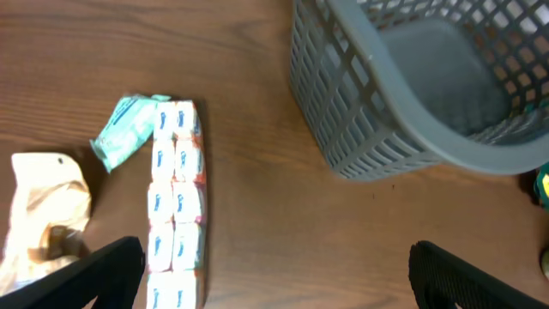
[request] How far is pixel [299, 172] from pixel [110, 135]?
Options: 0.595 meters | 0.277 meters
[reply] 0.277 meters
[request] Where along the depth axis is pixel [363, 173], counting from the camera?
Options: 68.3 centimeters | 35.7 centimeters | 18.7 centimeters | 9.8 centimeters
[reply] 35.7 centimeters
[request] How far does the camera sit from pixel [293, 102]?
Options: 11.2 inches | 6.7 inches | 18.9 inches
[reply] 18.9 inches
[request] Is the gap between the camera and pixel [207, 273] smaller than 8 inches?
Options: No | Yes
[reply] No
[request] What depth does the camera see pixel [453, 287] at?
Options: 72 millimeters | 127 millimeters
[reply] 72 millimeters
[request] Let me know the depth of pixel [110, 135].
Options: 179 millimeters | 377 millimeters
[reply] 377 millimeters
